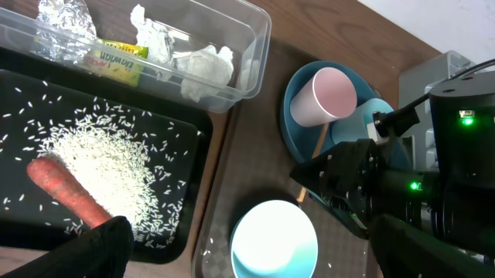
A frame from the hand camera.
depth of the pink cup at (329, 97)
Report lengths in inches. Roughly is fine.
Approximately 14 inches
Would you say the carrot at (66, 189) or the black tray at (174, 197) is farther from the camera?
The black tray
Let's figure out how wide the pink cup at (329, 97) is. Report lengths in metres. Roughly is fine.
Approximately 0.07 metres
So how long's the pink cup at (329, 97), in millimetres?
Approximately 98 millimetres
